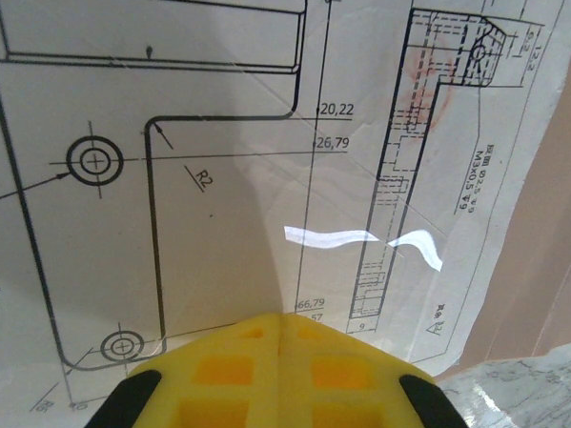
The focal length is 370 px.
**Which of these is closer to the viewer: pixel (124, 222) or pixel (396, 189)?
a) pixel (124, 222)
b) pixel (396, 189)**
a)

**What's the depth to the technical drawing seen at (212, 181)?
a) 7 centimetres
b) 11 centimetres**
a)

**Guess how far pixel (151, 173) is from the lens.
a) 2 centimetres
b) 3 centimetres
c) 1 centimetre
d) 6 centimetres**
d)

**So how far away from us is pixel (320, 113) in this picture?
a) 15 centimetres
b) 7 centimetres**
b)

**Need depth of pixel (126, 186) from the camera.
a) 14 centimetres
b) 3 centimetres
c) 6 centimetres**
c)

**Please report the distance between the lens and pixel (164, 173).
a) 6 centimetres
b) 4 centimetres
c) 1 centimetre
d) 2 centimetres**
a)

